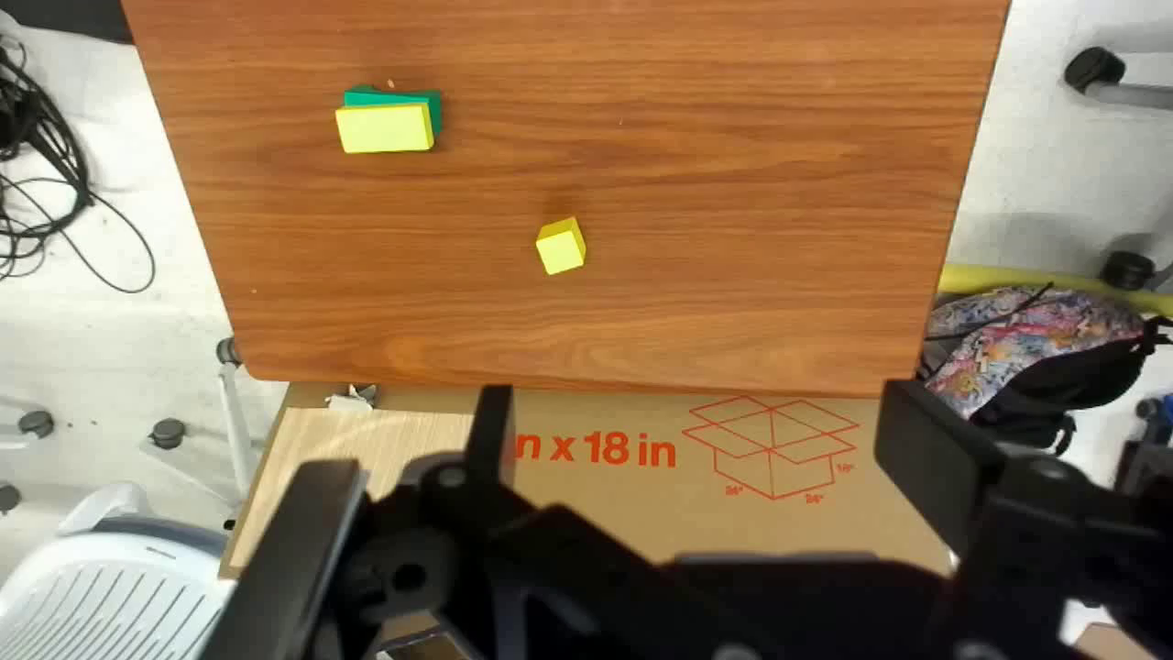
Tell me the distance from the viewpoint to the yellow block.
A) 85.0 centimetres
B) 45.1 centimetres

B

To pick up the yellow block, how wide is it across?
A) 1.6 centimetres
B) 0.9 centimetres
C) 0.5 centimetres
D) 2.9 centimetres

D

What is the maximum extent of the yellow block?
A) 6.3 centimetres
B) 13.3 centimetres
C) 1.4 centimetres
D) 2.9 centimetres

A

